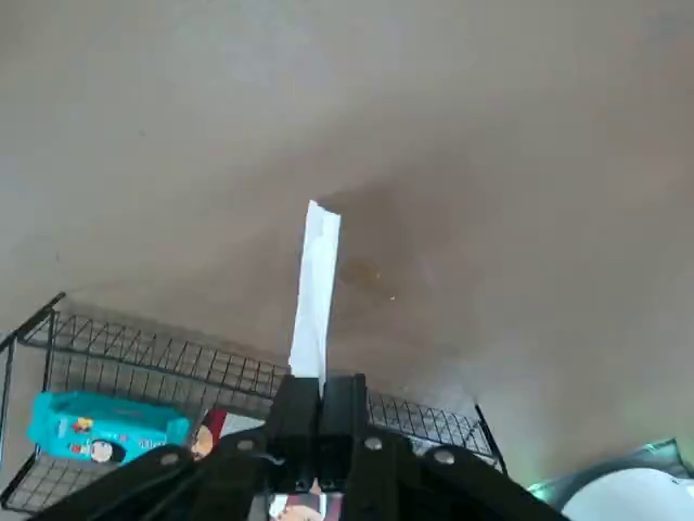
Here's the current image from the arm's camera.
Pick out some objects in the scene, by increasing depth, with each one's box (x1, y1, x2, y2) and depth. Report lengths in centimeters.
- black wire rack: [0, 294, 506, 513], 30.6 cm
- red and white package: [191, 407, 264, 459], 37.5 cm

